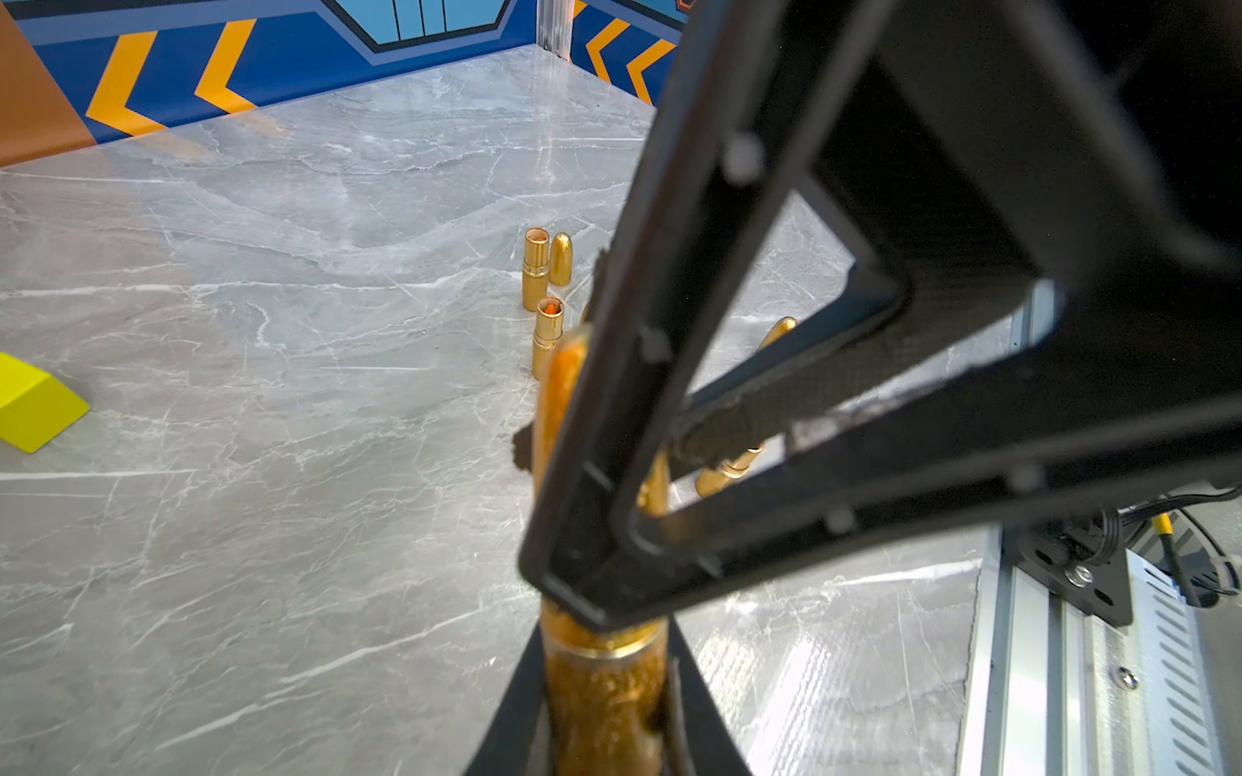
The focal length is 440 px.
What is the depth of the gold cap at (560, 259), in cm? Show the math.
Real span ≈ 3.9 cm
Opposite edges: (559, 285), (563, 233)
Span in pixels = √((563 − 559)² + (285 − 233)²) = 52 px
Depth = focal length × real span / span in pixels = 440 × 3.9 / 52 = 33.0 cm
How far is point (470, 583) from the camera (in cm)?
21.9
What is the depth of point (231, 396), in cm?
25.5
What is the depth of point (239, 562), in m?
0.207
